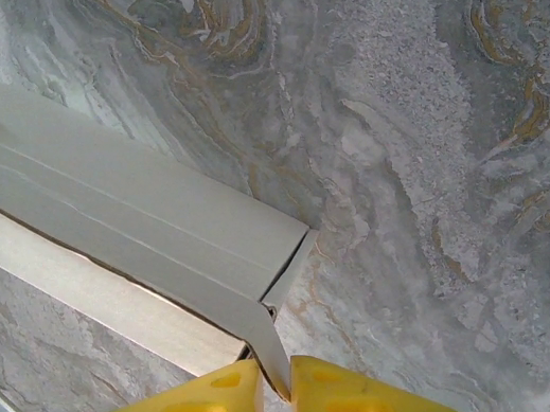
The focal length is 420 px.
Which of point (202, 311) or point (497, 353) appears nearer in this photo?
point (202, 311)

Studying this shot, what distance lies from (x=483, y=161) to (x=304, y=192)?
0.095 m

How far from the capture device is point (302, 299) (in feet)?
0.782

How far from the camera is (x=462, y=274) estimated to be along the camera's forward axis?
22.2cm

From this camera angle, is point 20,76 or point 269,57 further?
point 20,76

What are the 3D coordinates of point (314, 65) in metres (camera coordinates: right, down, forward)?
(0.021, -0.076, 0.225)

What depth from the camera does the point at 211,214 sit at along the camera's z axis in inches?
7.15

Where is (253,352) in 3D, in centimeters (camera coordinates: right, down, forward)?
(-0.5, 3.5, 9.8)

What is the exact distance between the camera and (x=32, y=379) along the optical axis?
0.919 ft

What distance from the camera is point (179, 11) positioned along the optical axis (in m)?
0.236

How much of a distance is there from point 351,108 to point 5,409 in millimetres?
310

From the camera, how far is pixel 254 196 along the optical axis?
23.8 centimetres

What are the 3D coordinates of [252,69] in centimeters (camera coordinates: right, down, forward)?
(-1.2, -7.6, 23.1)

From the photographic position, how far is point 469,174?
216 millimetres

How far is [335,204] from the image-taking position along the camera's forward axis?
231 mm

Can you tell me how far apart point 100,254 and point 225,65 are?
0.156 m

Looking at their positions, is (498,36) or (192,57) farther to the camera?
(192,57)

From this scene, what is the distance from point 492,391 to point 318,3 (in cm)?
23.2

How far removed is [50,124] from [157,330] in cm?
14.6

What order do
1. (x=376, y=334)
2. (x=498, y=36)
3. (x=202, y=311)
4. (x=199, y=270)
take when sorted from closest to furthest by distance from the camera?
(x=202, y=311), (x=199, y=270), (x=498, y=36), (x=376, y=334)

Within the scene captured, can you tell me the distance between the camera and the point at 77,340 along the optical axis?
270mm

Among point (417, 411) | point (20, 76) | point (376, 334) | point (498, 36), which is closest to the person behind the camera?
point (417, 411)

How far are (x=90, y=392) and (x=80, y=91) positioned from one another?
0.197m
